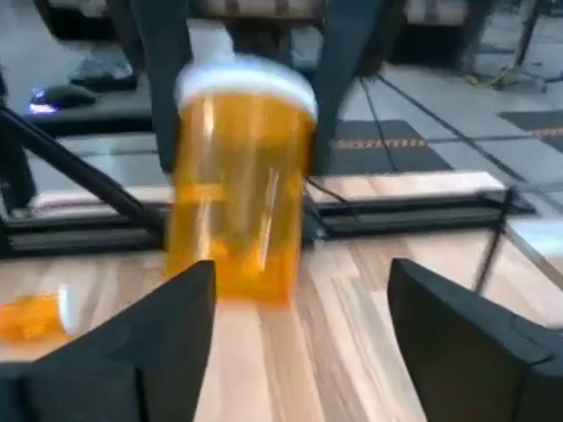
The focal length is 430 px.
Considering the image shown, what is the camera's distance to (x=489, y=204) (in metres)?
0.65

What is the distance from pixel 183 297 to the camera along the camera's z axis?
0.08 metres

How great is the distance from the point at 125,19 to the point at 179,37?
0.03 m

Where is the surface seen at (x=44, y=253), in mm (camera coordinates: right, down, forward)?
(-302, 54, 534)

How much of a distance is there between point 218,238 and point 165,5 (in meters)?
0.09

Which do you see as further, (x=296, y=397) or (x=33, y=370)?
(x=296, y=397)

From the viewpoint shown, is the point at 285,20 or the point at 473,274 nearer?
the point at 285,20

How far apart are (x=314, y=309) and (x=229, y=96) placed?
383mm

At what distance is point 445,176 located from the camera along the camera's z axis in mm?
754

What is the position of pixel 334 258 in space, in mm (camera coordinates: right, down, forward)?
(67, 61, 556)

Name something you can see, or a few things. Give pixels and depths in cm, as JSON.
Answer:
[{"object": "bottle", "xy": [237, 196], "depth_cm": 12.3}]

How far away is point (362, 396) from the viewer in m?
0.39

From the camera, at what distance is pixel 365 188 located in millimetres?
710

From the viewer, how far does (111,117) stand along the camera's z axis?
818mm

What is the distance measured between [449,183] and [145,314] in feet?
2.37

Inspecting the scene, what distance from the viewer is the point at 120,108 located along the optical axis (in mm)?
838

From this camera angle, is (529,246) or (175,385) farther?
(529,246)

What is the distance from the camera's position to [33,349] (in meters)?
0.41
